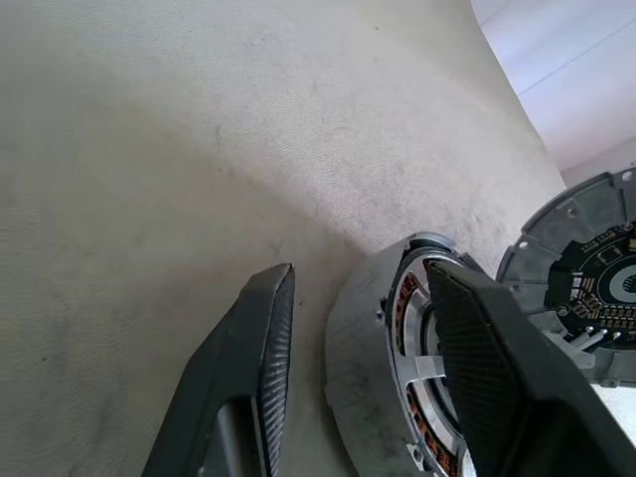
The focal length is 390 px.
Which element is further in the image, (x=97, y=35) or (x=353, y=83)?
(x=353, y=83)

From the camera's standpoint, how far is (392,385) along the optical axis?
9.6cm

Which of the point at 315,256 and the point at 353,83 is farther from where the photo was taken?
the point at 353,83

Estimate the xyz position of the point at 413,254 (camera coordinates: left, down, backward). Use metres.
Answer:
(-0.034, 0.005, -0.137)

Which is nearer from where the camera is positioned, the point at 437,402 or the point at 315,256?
the point at 437,402

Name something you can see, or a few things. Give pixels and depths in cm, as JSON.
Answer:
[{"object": "lid", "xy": [586, 267], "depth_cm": 14.3}]

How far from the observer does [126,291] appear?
0.091m

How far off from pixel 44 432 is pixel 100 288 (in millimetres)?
30

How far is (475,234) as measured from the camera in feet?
0.801

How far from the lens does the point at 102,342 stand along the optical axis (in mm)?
83

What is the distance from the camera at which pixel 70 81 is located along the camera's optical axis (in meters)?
0.103

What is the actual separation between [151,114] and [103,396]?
3.09 inches

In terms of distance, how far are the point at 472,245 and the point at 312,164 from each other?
0.416ft

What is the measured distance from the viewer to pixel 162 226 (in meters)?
0.104

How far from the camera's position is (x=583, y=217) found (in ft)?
0.457

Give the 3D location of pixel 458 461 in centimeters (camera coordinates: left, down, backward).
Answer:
(-3.8, 5.9, -10.3)

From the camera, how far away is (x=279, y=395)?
0.251ft

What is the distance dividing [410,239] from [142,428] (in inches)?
3.94
